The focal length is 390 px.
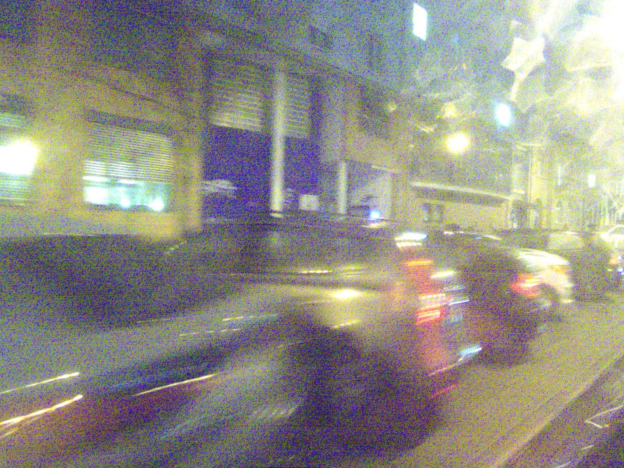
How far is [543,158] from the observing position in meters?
33.7

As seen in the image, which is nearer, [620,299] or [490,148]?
[620,299]

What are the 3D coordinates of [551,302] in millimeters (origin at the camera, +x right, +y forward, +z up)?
(4005, 6783, -1113)

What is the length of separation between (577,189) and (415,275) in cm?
3846

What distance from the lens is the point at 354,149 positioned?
671 inches

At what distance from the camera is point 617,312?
24.4 feet

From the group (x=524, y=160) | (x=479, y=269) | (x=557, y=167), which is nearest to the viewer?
(x=479, y=269)

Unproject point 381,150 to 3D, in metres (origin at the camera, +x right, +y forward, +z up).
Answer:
(3.23, 18.35, 3.77)

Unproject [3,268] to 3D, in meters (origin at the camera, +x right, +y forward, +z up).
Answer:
(-1.26, 1.50, -0.13)

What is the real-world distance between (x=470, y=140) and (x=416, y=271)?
66.1 ft

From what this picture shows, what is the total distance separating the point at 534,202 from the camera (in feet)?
93.6

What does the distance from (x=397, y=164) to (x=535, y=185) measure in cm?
1809

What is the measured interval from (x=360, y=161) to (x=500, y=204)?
14802 mm

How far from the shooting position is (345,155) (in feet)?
54.7

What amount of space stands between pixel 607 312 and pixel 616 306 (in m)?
0.85

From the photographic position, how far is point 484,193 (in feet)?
81.8

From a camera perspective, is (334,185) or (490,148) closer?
(334,185)

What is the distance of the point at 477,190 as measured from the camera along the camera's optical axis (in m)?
23.1

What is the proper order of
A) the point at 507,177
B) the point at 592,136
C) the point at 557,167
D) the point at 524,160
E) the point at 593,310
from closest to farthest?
the point at 593,310 → the point at 507,177 → the point at 524,160 → the point at 557,167 → the point at 592,136

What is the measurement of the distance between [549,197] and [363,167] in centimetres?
2313

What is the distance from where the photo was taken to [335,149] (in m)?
17.1

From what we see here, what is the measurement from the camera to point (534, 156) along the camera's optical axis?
3150 centimetres

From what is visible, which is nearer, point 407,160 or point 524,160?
point 407,160
